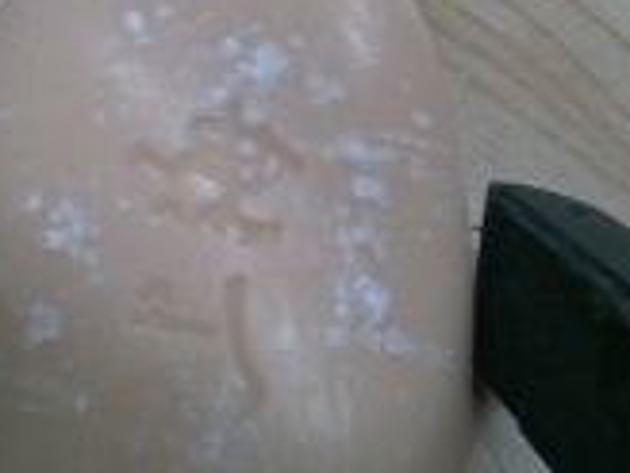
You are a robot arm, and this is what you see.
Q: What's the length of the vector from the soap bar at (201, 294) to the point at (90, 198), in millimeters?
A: around 13 mm
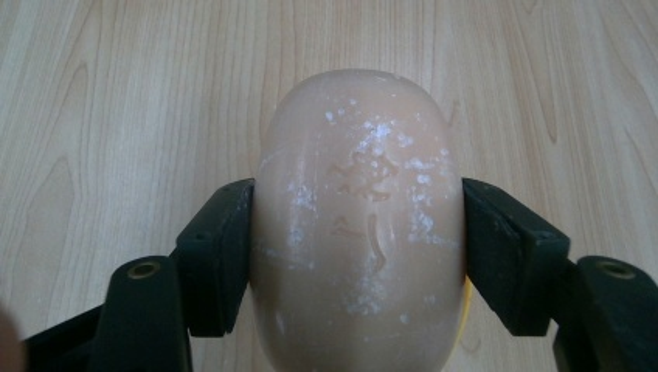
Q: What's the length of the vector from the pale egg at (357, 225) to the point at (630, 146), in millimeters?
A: around 226 mm
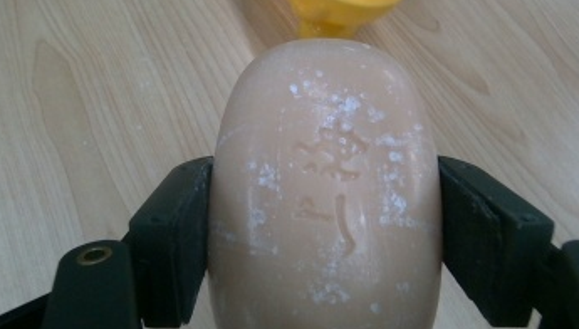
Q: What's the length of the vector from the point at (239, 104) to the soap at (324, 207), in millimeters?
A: around 31 mm
